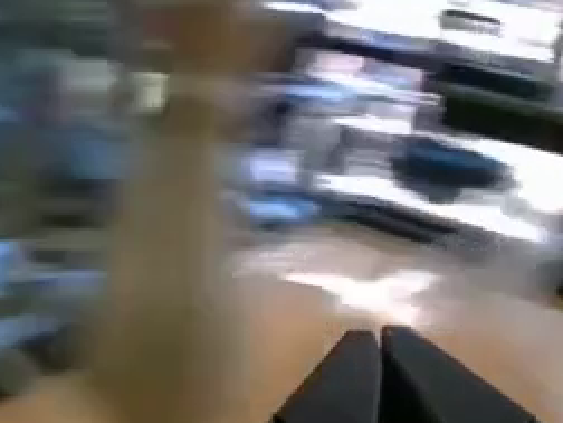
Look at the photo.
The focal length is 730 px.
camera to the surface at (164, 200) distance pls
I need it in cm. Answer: 22.4
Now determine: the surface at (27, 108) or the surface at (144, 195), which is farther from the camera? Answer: surface at (27, 108)
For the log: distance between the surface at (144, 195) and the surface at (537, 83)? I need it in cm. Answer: 116.0
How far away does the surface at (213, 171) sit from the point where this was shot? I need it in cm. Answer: 22.3
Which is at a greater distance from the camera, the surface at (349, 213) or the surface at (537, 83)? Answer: surface at (537, 83)
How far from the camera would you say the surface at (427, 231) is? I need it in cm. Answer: 88.4
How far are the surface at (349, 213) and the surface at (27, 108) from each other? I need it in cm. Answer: 122.9
